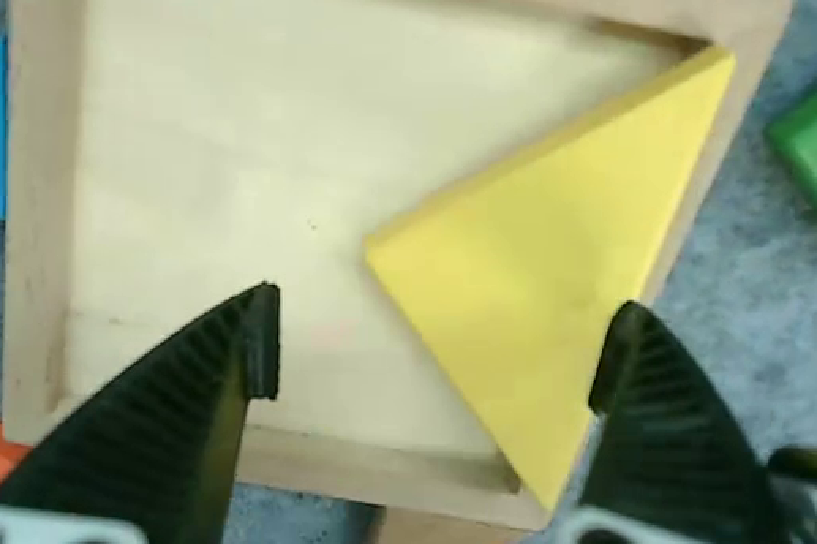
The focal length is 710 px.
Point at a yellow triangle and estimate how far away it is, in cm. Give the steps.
Location: (563, 266)
Opposite edges: (431, 196), (646, 284)
Size in pixels = √((646 - 431)² + (284 - 196)²) = 232 px
True size ≈ 4.3 cm
Depth = focal length · true size / size in pixels = 710 · 4.3 / 232 = 13.2 cm
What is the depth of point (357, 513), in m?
0.172
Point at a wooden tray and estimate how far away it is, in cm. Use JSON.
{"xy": [45, 106], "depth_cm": 12.2}
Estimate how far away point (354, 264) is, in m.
0.140
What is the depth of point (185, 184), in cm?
13.3
